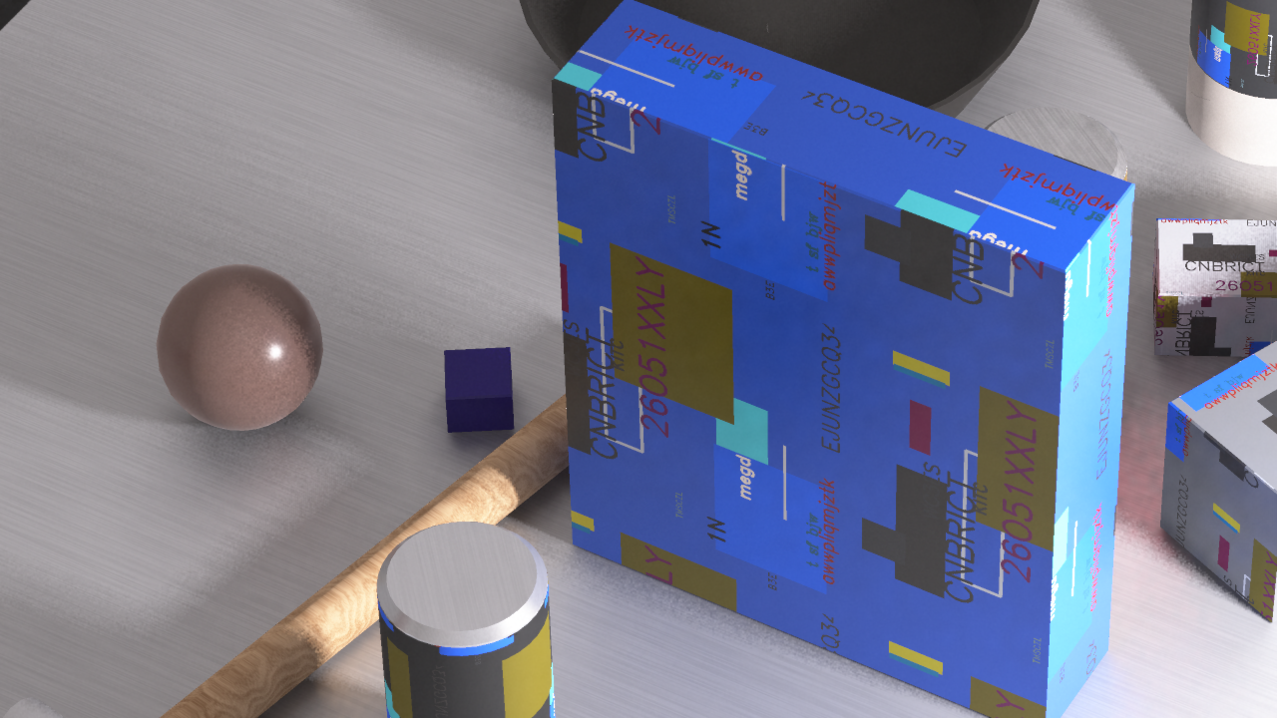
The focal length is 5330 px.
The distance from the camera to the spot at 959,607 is 2.12 m.
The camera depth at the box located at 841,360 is 2.06 m.
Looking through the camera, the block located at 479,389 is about 2.27 m away.
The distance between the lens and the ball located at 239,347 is 2.23 m.
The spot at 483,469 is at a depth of 2.23 m.
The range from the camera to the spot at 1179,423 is 2.18 m.
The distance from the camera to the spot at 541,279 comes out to 2.35 m.
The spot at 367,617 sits 2.18 m from the camera.
